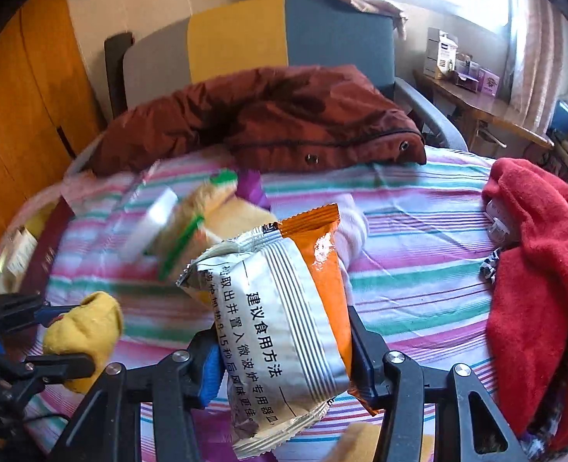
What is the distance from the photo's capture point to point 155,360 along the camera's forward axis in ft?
0.53

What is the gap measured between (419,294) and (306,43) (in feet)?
2.73

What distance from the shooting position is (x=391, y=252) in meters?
0.22

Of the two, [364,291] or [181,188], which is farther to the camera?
[181,188]

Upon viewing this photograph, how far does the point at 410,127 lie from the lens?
0.27 meters

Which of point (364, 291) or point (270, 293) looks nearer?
point (270, 293)

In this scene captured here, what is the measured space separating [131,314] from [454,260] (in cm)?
33.3

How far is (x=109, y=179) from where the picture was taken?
37.7 cm

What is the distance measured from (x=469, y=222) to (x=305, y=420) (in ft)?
0.93

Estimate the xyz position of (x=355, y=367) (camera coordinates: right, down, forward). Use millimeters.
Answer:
(27, 51, 77)

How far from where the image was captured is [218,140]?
38.5cm

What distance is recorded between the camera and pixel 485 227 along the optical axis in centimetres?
22.2

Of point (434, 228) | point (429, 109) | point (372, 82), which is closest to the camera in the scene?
point (434, 228)

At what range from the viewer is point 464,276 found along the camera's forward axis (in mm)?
187

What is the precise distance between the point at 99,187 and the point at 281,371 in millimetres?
491

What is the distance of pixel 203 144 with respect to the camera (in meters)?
0.38

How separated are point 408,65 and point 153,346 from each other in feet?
4.12

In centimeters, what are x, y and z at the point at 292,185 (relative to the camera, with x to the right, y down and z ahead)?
(1.0, -5.7, 29.3)

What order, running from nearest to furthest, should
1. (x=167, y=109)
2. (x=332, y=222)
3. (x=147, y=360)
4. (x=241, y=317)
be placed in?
(x=241, y=317) → (x=332, y=222) → (x=147, y=360) → (x=167, y=109)

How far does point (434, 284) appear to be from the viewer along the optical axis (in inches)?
7.35

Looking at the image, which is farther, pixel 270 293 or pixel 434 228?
pixel 434 228

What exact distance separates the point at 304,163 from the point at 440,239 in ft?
0.62

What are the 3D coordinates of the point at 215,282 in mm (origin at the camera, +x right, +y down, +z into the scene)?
(-27, 20, 91)
